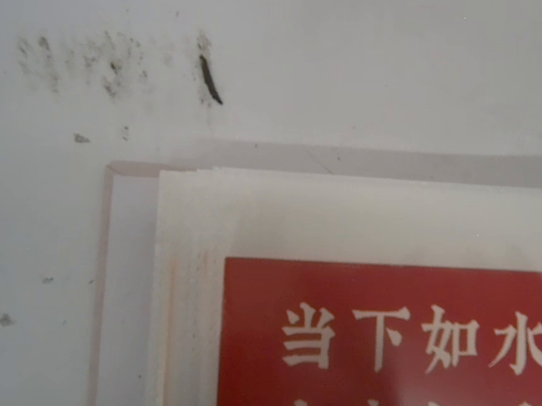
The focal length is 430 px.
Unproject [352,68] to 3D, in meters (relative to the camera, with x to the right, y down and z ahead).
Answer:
(0.024, -0.037, 0.126)

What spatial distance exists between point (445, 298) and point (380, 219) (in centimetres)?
2.5

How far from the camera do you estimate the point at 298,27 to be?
0.13 meters

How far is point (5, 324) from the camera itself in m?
0.12

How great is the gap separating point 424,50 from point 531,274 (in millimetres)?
68

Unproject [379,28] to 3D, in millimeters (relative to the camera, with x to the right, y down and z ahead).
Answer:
(33, -49, 128)

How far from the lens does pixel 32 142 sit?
12.0 cm

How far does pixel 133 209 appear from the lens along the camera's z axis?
119 mm

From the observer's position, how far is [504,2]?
130 mm

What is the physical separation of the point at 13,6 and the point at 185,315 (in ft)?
0.30

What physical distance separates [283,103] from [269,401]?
75 millimetres

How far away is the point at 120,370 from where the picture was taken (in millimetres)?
116

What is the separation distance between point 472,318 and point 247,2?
10.3cm

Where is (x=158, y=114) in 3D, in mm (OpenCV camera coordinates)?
(-31, -23, 123)

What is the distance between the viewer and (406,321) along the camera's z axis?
4.08 inches

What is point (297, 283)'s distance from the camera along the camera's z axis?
104 millimetres

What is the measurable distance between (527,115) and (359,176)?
5.7cm

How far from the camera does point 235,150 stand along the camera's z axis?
0.12m
